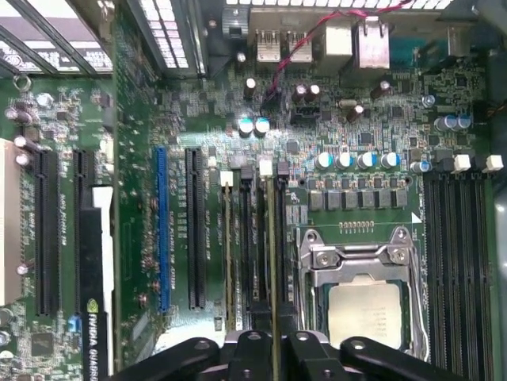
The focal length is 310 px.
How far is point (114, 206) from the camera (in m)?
0.112
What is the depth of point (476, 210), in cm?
19.1
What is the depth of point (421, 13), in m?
0.161
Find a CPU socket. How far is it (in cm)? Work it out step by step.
Location: (360, 286)
Edge pixels: (297, 295), (420, 292)
Span in the image = √((420 − 297)² + (295 − 292)²) = 123 px
True span ≈ 7.4 cm
Distance = focal length × true span / span in the image = 310 × 7.4 / 123 = 18.7 cm
